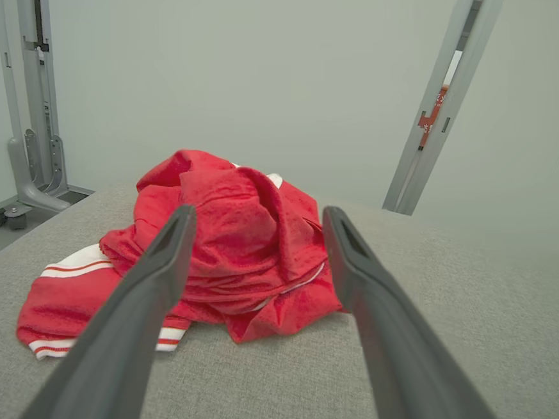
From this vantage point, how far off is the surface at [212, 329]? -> approximately 25 cm
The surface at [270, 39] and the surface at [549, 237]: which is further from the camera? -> the surface at [549, 237]
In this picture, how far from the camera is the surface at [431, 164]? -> approximately 79 cm
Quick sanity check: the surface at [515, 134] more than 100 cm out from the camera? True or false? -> false
